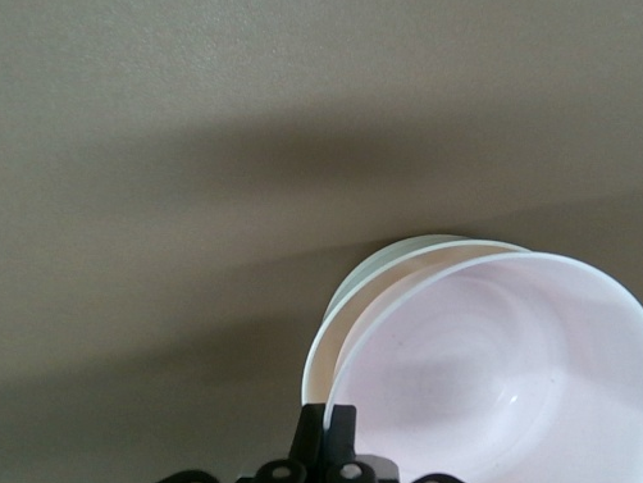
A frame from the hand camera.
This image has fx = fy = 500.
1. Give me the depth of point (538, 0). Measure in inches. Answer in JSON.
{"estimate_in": 7.1}
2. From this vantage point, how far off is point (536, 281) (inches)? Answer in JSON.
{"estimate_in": 7.1}
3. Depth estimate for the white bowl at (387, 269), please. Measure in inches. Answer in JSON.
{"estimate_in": 7.6}
